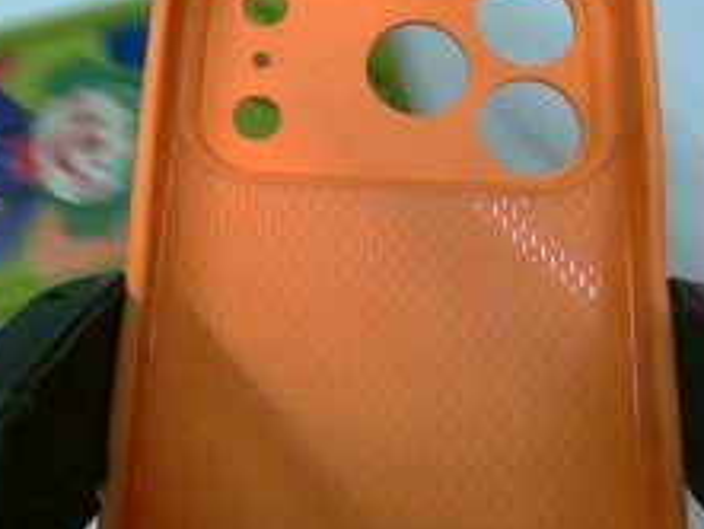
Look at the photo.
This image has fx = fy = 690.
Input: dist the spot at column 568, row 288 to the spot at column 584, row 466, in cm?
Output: 2.2
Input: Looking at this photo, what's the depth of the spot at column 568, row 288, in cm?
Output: 9.1
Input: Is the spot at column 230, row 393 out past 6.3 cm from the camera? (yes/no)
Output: Yes.
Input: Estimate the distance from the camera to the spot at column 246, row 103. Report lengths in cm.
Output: 9.8
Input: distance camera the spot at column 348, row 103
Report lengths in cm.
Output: 9.7
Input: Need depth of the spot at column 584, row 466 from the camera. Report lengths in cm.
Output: 8.6
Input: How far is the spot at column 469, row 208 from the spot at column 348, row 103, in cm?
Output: 2.2
